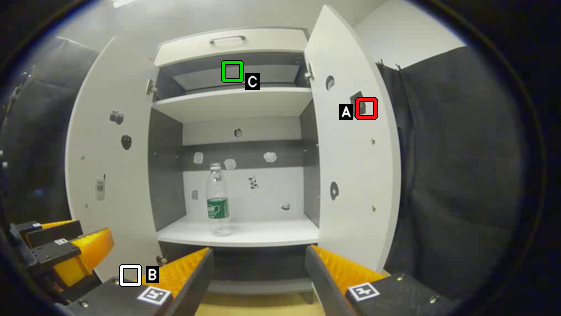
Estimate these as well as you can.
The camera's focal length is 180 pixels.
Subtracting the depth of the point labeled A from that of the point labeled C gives 32.0 centimetres.
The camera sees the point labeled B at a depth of 19.1 centimetres.
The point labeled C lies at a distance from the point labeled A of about 51.0 centimetres.
